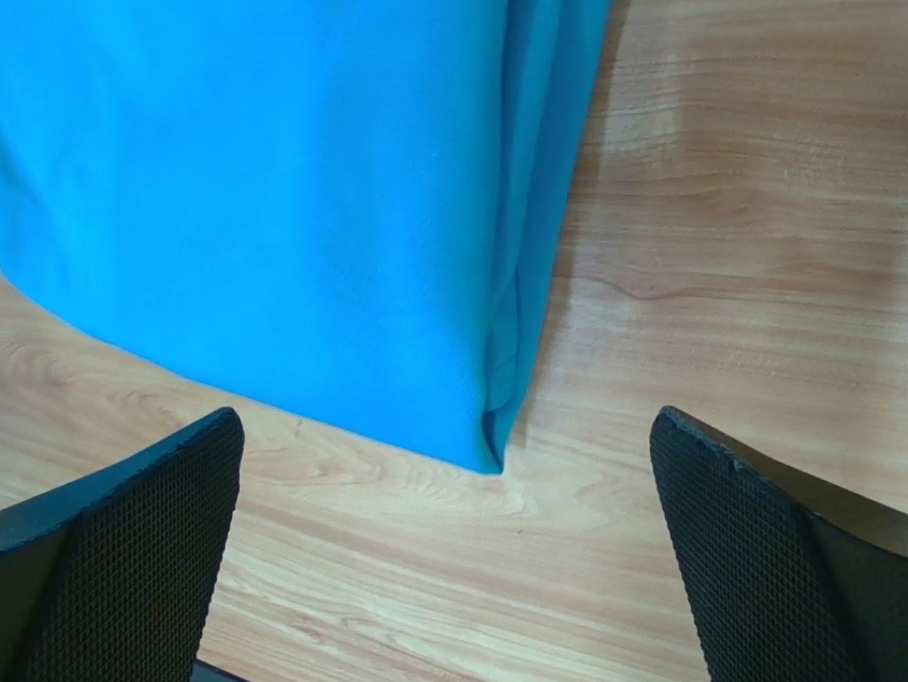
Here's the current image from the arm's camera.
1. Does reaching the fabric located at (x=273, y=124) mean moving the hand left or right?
left
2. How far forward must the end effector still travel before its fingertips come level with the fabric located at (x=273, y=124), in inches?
about 3.3 in
